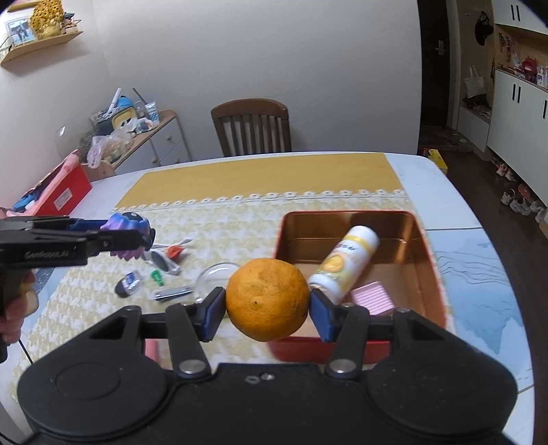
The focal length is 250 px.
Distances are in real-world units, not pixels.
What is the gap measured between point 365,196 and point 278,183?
7.03 inches

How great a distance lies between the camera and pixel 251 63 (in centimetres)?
100.4

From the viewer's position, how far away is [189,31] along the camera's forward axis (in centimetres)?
89.5

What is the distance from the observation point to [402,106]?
40.89 inches

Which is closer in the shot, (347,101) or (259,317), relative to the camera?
(259,317)

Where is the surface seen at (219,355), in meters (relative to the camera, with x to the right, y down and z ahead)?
(-0.057, 0.142, 0.272)

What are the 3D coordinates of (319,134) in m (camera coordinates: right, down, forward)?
(0.260, -0.508, 1.219)

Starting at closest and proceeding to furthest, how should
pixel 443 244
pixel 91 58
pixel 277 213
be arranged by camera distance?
pixel 443 244
pixel 277 213
pixel 91 58

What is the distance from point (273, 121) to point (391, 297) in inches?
39.46

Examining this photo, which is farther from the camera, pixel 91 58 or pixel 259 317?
pixel 91 58

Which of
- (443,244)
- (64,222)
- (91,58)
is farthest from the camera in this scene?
(91,58)

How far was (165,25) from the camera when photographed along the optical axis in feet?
2.825

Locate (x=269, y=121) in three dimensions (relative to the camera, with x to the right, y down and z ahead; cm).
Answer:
(0.6, -51.8, 109.8)

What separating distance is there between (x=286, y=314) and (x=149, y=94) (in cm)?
143.7

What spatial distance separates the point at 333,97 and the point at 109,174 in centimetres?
102.9

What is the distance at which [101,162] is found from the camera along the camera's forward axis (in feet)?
2.413

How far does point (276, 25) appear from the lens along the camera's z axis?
863 millimetres

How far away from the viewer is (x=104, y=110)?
0.973 meters

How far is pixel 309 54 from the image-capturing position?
949 millimetres

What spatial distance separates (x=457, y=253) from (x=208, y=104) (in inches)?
49.16

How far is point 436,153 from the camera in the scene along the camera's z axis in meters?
1.349

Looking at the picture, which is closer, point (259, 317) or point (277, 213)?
point (259, 317)

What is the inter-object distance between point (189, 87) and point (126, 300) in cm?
114.7
